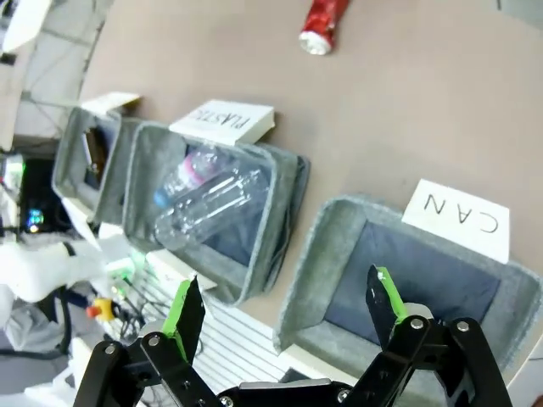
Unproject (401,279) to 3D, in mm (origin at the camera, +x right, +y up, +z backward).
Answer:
(159, -78, -333)

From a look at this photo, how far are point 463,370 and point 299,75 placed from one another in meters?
0.396

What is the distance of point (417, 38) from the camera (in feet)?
0.960

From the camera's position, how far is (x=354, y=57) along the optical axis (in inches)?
13.60

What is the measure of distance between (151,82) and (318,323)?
0.518m

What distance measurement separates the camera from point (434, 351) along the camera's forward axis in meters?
0.088

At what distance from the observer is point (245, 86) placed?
1.434 ft

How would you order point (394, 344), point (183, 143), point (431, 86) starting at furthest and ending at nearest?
1. point (183, 143)
2. point (431, 86)
3. point (394, 344)

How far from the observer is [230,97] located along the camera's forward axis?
1.477ft

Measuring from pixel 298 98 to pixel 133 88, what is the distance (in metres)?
0.377

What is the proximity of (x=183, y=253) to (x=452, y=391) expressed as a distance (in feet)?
1.365

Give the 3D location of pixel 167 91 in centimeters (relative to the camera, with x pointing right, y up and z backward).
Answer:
(-18.0, 22.0, -51.8)

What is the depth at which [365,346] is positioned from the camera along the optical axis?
1.143 feet

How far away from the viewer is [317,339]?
0.362m

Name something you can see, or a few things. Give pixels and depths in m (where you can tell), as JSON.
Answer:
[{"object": "red can", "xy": [322, 20], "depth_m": 0.324}, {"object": "CAN basket", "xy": [316, 255]}]

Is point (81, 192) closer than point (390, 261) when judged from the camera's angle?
No

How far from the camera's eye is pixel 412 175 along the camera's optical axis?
319mm

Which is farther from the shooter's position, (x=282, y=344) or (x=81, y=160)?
(x=81, y=160)
